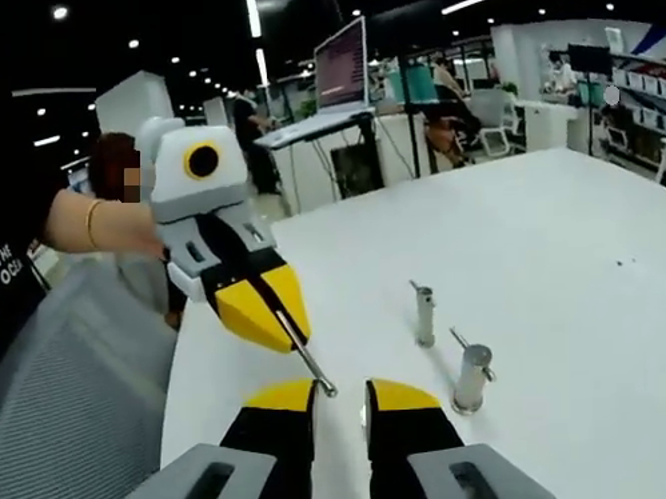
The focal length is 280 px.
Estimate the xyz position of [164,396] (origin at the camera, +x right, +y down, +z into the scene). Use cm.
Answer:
(-20.2, 17.7, 26.4)

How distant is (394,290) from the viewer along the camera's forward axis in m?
0.326

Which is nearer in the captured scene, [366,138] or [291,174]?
[366,138]

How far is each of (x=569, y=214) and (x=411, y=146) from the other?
5.828 feet

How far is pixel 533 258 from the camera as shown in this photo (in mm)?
305

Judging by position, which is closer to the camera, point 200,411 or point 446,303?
point 200,411

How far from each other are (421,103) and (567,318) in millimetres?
1714

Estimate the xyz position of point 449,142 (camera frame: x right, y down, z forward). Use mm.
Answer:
(929, -861, 2022)

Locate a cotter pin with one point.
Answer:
(307, 359)

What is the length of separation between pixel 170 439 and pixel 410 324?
269 mm

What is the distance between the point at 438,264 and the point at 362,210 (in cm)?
23.7

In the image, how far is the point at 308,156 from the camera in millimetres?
1990

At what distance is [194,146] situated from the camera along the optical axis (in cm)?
16.4

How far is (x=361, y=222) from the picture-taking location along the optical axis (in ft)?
1.656

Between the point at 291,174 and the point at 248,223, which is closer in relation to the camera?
the point at 248,223

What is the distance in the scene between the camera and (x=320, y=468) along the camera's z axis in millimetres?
162

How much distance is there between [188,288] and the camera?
0.153m

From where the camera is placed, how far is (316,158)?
2.014 metres
